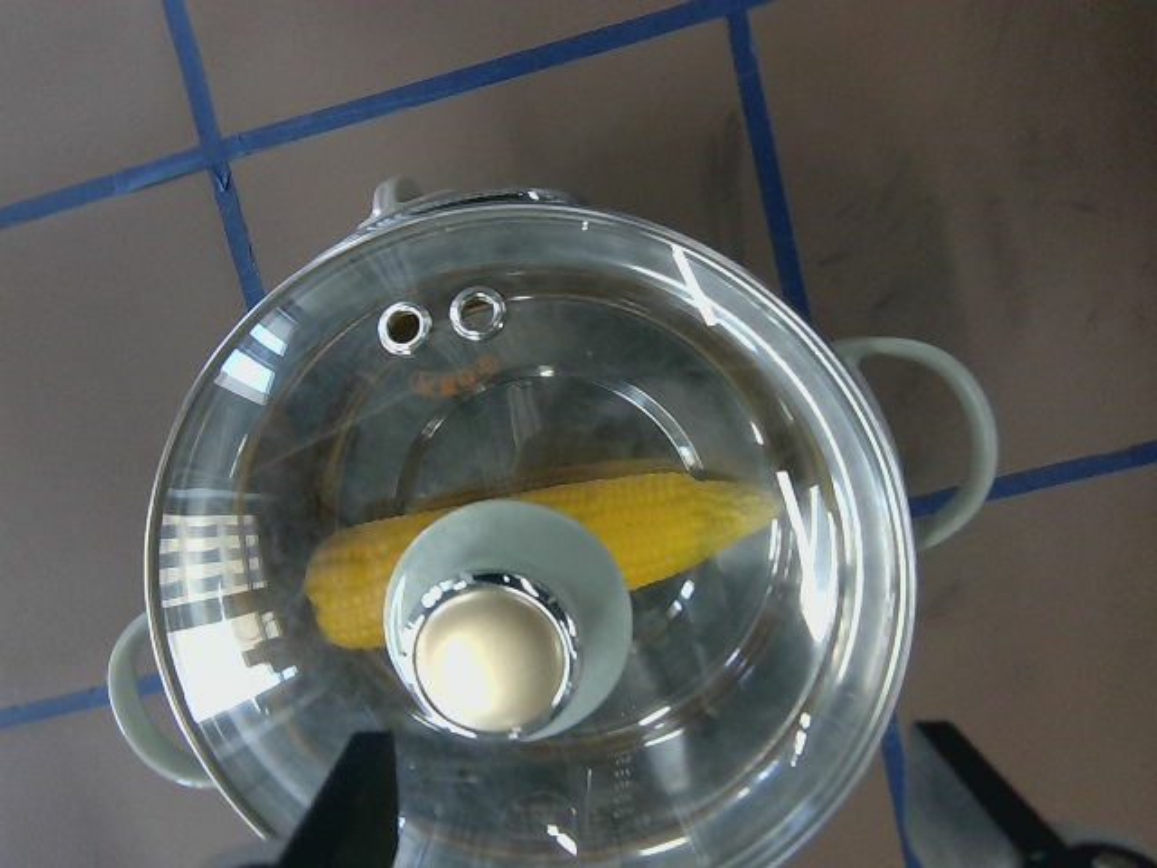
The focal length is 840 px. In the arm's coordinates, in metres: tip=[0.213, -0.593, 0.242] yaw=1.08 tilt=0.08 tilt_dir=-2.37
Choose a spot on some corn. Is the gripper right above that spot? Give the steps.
Corn: pixel (660, 523)
Spot straight below the gripper: (646, 567)
Gap right in the image ≈ 0.005 m
Gap up in the image ≈ 0.015 m
Image right, in the arm's axes = (cos(yaw), sin(yaw)) = (cos(1.08), sin(1.08)) = (0.471, 0.882)
Image up, in the arm's axes = (-sin(yaw), cos(yaw)) = (-0.882, 0.471)
Move = gap right × image right + gap up × image up = 0.005 × (0.471, 0.882) + 0.015 × (-0.882, 0.471) = (-0.011, 0.011) m
New position = tip + move = (0.213, -0.593) + (-0.011, 0.011) = (0.202, -0.582) m
Length of the move = √((-0.011)² + 0.011²) = 0.016 m
Lined up (within 0.02 m)? 0.016 < 0.02, so yes
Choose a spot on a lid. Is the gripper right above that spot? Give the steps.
Lid: pixel (709, 442)
Spot straight below the gripper: (646, 567)
Gap right in the image ≈ 0.026 m
Gap up in the image ≈ 0.043 m
Image right, in the arm's axes = (cos(yaw), sin(yaw)) = (cos(1.08), sin(1.08)) = (0.471, 0.882)
Image up, in the arm's axes = (-sin(yaw), cos(yaw)) = (-0.882, 0.471)
Move = gap right × image right + gap up × image up = 0.026 × (0.471, 0.882) + 0.043 × (-0.882, 0.471) = (-0.026, 0.043) m
New position = tip + move = (0.213, -0.593) + (-0.026, 0.043) = (0.187, -0.550) m
Length of the move = √((-0.026)² + 0.043²) = 0.050 m
Lined up (within 0.02 m)? 0.050 ≥ 0.02, so no
